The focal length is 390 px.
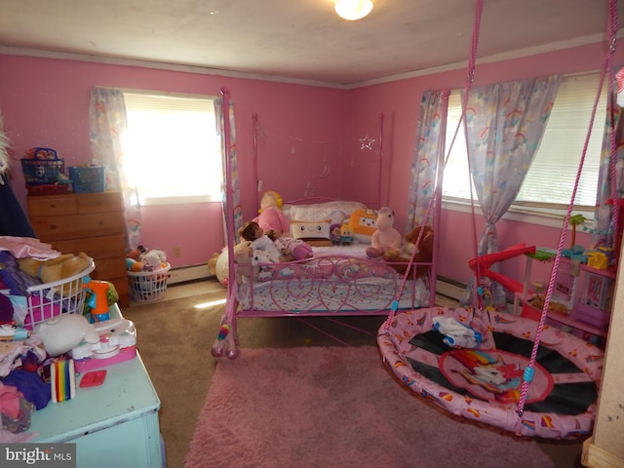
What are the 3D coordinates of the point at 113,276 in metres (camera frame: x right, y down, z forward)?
(-1.85, 0.40, 3.65)

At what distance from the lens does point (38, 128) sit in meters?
3.53

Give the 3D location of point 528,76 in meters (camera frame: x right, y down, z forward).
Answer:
(1.80, -1.31, 3.26)

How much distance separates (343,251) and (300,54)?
1814mm

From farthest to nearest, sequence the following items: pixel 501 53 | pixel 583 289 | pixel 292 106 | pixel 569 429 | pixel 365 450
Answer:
pixel 292 106 → pixel 501 53 → pixel 583 289 → pixel 365 450 → pixel 569 429

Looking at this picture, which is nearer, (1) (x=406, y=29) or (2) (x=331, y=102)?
(1) (x=406, y=29)

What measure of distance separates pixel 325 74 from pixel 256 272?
268 centimetres

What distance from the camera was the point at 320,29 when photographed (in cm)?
276

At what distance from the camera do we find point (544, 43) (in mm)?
3078

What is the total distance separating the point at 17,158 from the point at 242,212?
2.20m

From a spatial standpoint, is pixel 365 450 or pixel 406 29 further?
pixel 406 29

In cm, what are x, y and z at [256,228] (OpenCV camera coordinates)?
(-44, -4, 315)

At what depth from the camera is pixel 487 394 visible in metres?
1.83

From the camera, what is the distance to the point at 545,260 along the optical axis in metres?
2.72

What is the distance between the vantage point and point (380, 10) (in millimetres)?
2340

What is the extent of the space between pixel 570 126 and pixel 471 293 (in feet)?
5.33

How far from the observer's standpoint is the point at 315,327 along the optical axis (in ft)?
11.2

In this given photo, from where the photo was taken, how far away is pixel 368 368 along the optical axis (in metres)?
2.77

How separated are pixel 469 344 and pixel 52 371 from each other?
196 centimetres

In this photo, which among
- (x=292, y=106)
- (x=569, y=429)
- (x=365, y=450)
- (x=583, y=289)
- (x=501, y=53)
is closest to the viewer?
(x=569, y=429)

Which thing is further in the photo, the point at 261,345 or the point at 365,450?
the point at 261,345

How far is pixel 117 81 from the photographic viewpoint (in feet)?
12.4

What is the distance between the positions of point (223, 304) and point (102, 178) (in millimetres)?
1604
